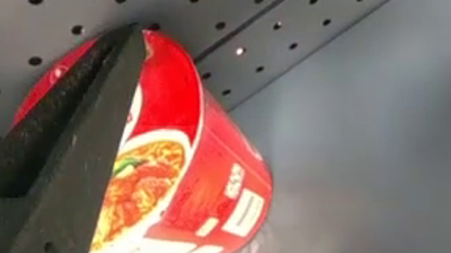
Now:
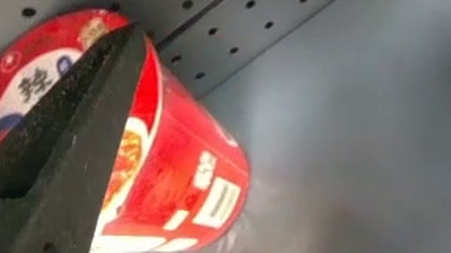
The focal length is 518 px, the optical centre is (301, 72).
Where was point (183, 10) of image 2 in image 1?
[215, 30]
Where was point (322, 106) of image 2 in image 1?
[343, 123]
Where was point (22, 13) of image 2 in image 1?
[72, 30]
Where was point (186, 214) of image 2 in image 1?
[216, 222]
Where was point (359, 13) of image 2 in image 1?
[378, 36]
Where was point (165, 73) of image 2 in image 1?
[203, 89]
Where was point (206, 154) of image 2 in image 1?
[236, 166]
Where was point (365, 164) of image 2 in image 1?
[383, 179]
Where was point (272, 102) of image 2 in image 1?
[294, 119]
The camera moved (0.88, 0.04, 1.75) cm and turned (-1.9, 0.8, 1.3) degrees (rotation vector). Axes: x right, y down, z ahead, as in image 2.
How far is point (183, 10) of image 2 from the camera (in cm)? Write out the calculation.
Same point in image 1: (215, 30)
Lens distortion: small
With the camera's turn undone = (215, 30) rotated by (1.9, -0.8, -1.3) degrees = (206, 15)
Shift in x = 206 - 183 = 23 px
Pixels from centre = 206 - 301 = -95 px
Depth = (focal length * move right - pixels from centre * move ahead) / shift = (518 * 0.88 - (-95) * 1.75) / 23 = (455.84 - (-166.25)) / 23 = 622.09 / 23 = 27.0 cm
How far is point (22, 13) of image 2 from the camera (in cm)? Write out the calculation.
Same point in image 1: (72, 30)
Lens distortion: small
With the camera's turn undone = (72, 30) rotated by (1.9, -0.8, -1.3) degrees = (61, 18)
Shift in x = 61 - 22 = 39 px
Pixels from centre = 61 - 301 = -240 px
Depth = (focal length * move right - pixels from centre * move ahead) / shift = (518 * 0.88 - (-240) * 1.75) / 39 = (455.84 - (-420)) / 39 = 875.84 / 39 = 22.5 cm
